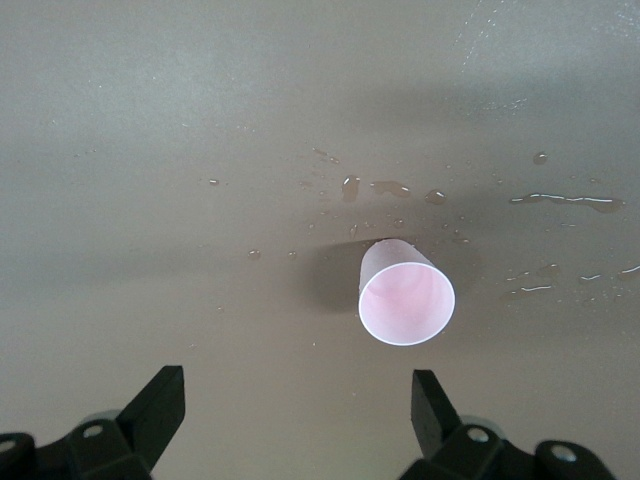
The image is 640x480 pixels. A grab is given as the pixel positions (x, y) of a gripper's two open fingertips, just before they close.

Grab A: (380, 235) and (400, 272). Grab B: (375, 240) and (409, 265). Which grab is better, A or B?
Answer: A

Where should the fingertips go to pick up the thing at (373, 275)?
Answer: [[372, 233], [389, 281]]

